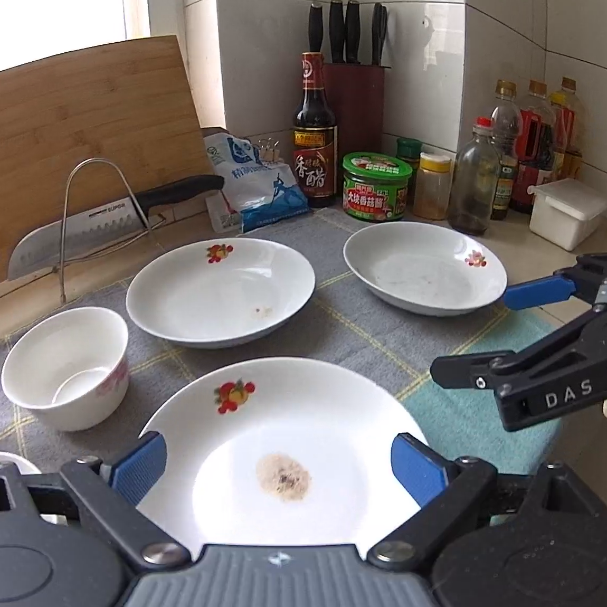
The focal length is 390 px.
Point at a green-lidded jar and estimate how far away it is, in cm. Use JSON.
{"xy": [376, 178], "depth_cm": 48.6}
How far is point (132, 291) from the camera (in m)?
0.356
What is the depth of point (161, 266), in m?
0.396
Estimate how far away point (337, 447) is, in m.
0.252
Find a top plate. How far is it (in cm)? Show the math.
Position in the image: (214, 293)
Edges: (126, 304), (314, 282)
Size in the image = √((314 − 126)² + (304 − 282)²) = 189 px
Real size ≈ 17.6 cm
Distance = focal length × real size / size in the image = 390 × 17.6 / 189 = 36.3 cm
